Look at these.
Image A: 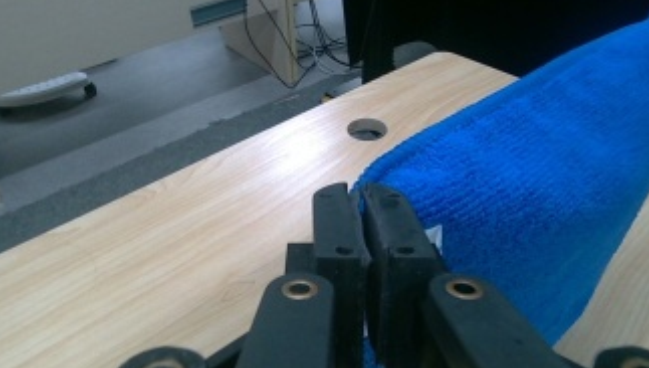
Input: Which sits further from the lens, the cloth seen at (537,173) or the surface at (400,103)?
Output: surface at (400,103)
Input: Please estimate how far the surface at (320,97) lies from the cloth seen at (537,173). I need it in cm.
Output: 163.9
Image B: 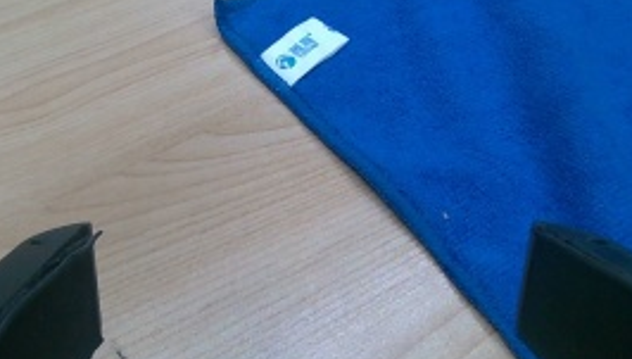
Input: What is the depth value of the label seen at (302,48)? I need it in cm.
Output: 22.0
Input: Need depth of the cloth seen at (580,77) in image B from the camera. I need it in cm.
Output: 22.5
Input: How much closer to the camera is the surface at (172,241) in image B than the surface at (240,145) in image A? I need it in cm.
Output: 36.1
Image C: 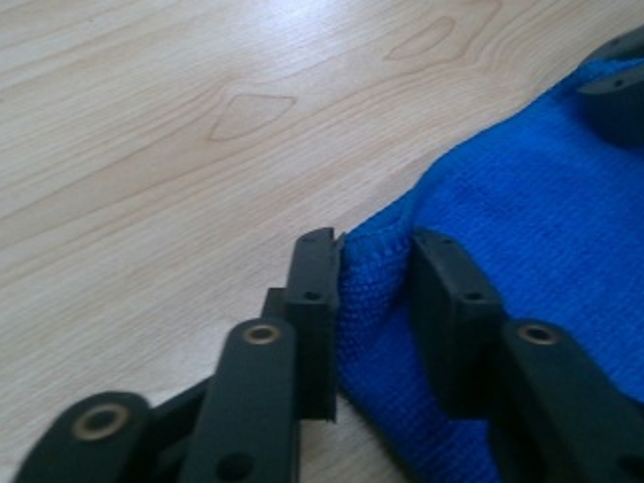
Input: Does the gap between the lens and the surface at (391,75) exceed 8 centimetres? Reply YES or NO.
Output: YES
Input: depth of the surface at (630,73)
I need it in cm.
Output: 12.3
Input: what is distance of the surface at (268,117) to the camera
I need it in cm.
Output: 13.7
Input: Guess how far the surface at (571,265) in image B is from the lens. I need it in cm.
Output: 8.9
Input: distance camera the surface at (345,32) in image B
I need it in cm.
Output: 22.8
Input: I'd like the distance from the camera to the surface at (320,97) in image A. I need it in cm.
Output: 175.1
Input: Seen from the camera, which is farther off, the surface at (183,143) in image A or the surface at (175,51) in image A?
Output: surface at (175,51) in image A
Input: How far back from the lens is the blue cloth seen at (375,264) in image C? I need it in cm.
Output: 9.2
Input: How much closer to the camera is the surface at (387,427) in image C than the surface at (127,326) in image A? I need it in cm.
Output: 25.5
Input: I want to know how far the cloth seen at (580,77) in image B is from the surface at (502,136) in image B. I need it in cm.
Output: 5.0
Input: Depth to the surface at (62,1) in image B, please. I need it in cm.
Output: 22.6
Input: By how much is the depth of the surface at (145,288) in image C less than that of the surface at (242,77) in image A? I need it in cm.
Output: 178.3
